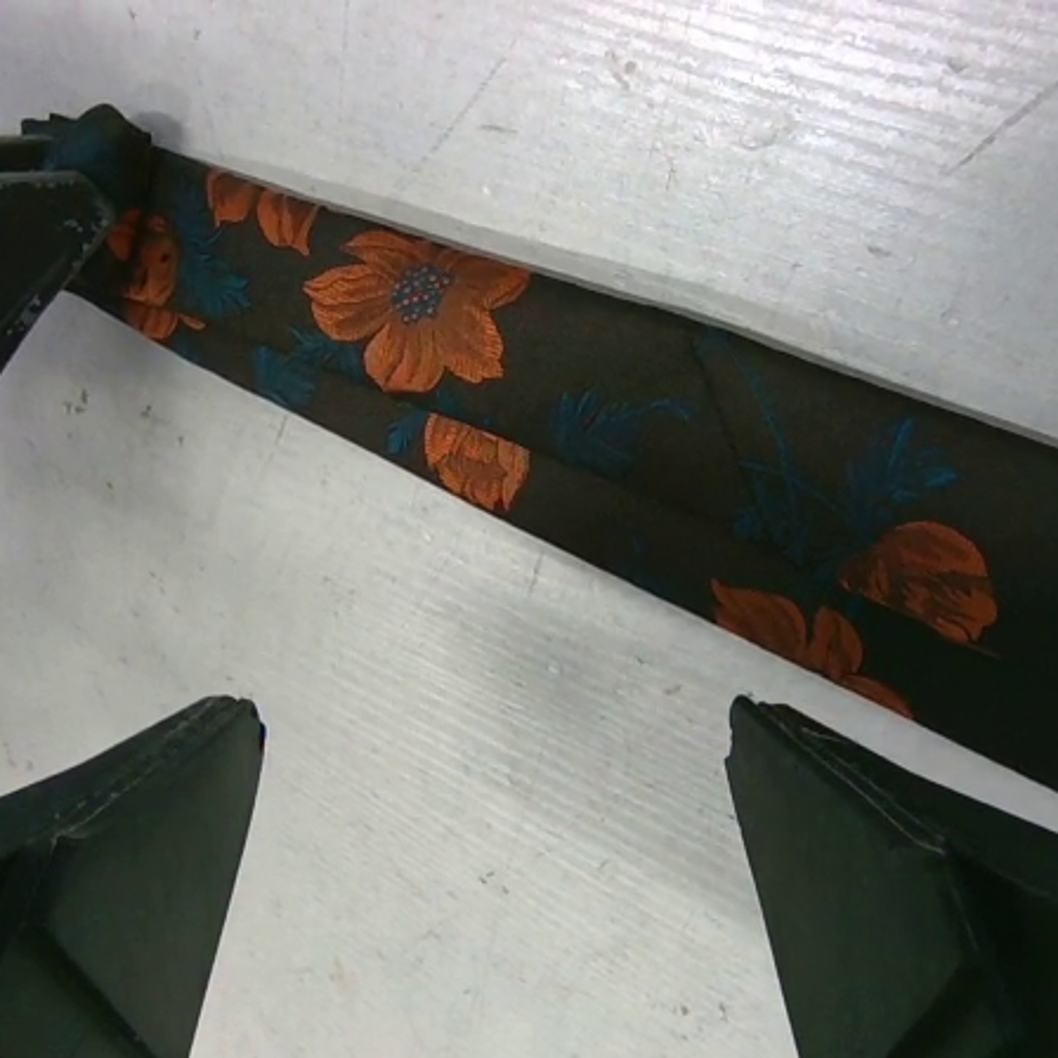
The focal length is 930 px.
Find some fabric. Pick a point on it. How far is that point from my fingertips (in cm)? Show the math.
Where the fingertips would meet: at (477, 681), depth ≈ 14.9 cm
Fabric: at (1028, 601), depth ≈ 13.8 cm
Forward = object depth − fingertip depth = 13.8 − 14.9 = -1.1 cm
Right of the fingertips ≈ 8.3 cm
Down from the fingertips ≈ -1.3 cm
Distance = √(forward² + right² + down²) = √((-1.1)² + 8.3² + (-1.3)²) = 8.5 cm
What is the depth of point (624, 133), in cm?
15.2
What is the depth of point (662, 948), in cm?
20.8
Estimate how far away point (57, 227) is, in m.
0.186
